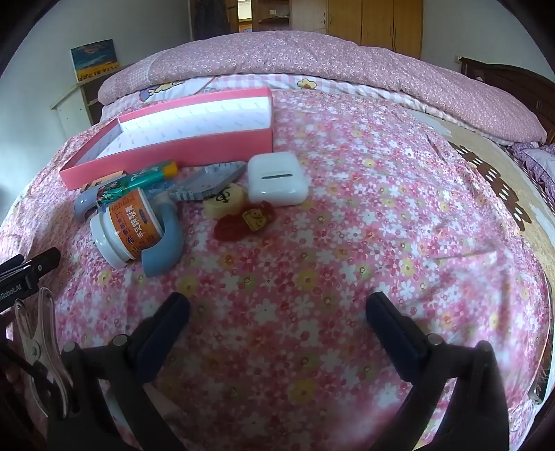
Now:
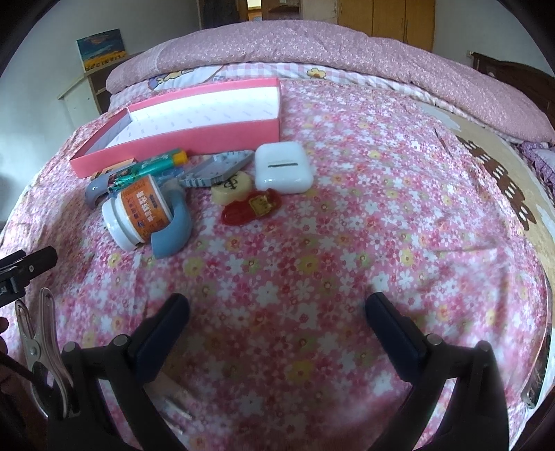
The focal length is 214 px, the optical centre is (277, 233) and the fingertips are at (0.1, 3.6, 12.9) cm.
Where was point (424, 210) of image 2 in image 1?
[421, 218]
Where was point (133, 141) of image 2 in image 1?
[122, 152]
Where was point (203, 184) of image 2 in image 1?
[194, 198]
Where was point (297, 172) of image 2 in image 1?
[291, 184]
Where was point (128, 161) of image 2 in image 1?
[118, 173]
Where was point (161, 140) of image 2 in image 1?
[151, 151]
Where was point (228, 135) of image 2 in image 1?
[220, 146]
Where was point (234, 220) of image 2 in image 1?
[228, 235]
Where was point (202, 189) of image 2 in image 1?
[194, 203]
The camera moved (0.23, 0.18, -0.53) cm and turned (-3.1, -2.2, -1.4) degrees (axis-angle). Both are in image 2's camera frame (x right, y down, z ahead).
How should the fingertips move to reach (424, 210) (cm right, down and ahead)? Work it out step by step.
In image 1: (421, 218)
Lens distortion: too large to triangulate
Estimated depth ≈ 14.6 cm
Right of the camera ≈ 12.1 cm
Down from the camera ≈ -1.9 cm
From the fingertips = (right, down, depth) - fingertips = (12.1, -1.9, 14.6) - (0.1, 3.6, 12.9) = (12.0, -5.5, 1.7) cm
Would the fingertips close on that exact spot? no
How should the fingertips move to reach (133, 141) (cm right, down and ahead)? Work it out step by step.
In image 1: (122, 152)
Lens distortion: too large to triangulate
Estimated depth ≈ 16.4 cm
Right of the camera ≈ -14.6 cm
Down from the camera ≈ -9.3 cm
From the fingertips = (right, down, depth) - fingertips = (-14.6, -9.3, 16.4) - (0.1, 3.6, 12.9) = (-14.7, -12.9, 3.5) cm
Would the fingertips close on that exact spot? no
